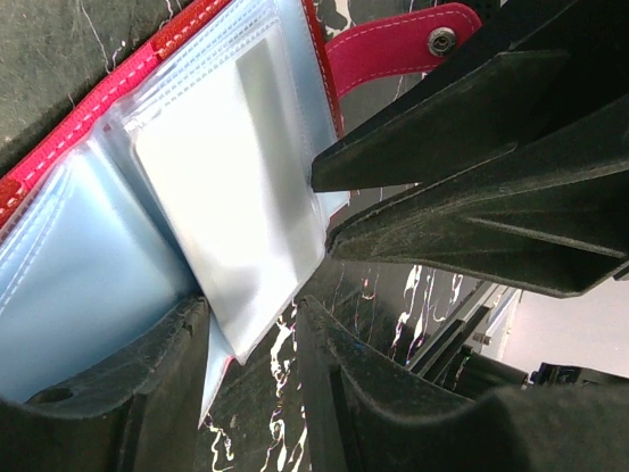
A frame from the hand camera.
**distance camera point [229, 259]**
5.5 in

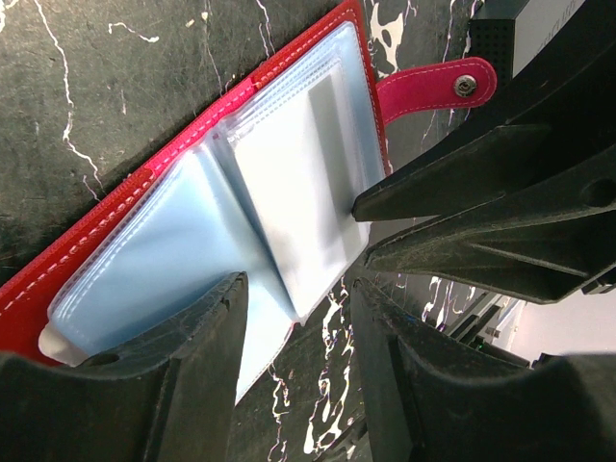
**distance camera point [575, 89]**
5.4 in

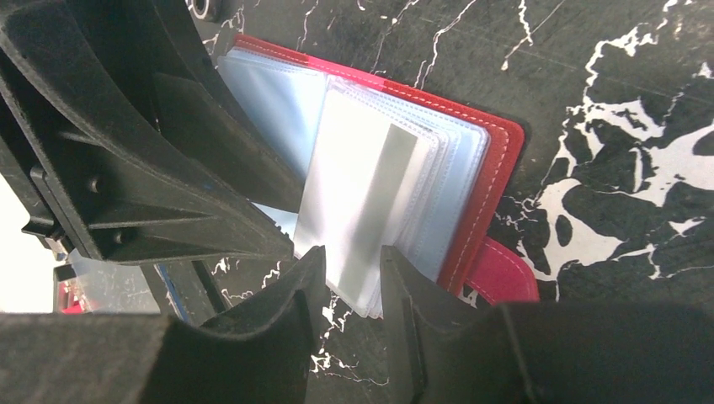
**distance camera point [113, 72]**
5.4 in

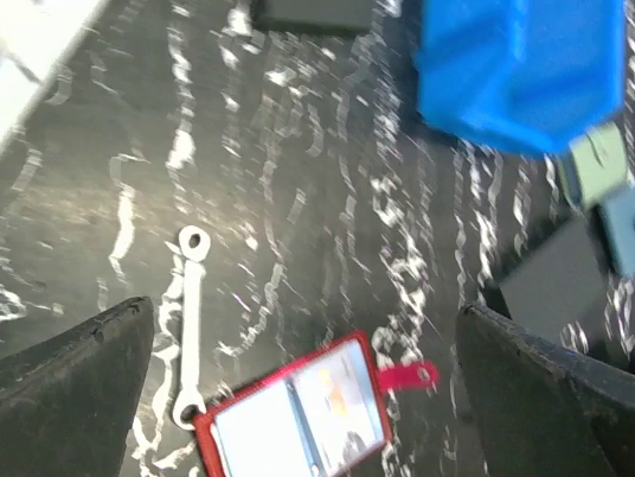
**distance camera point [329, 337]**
16.6 in

